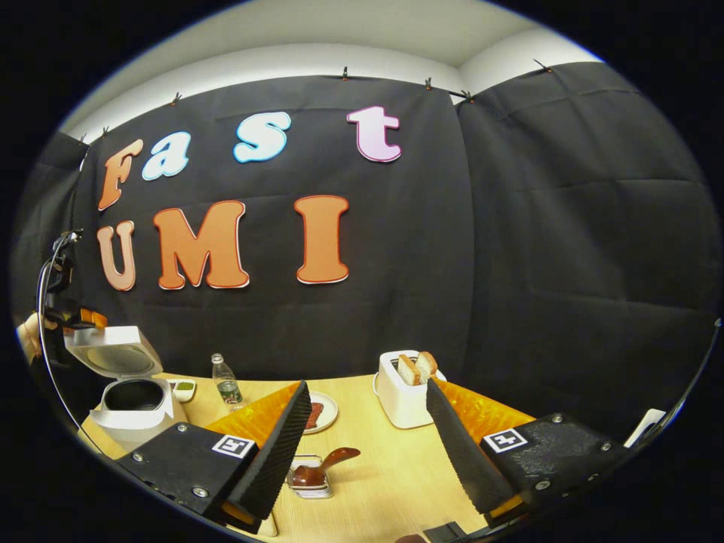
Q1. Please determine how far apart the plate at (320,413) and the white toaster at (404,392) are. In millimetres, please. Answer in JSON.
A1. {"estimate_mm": 261}

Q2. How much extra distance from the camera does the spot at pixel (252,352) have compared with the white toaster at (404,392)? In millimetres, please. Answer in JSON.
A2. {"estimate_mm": 308}

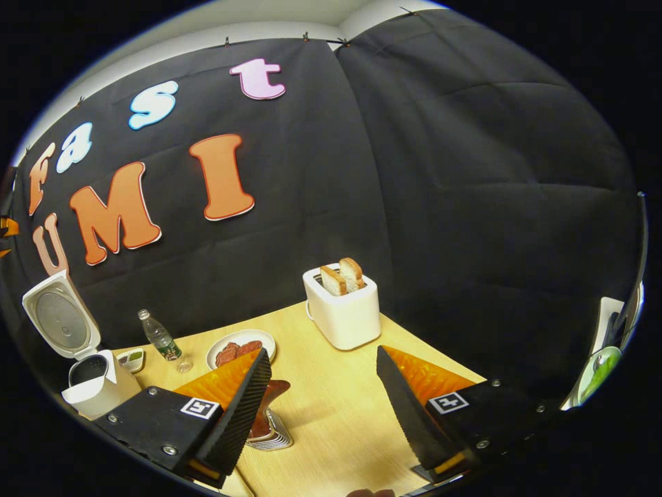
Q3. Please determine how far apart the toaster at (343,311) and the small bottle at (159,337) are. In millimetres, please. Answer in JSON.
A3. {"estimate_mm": 450}

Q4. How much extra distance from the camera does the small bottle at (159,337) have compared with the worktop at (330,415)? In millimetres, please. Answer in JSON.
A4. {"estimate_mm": 113}

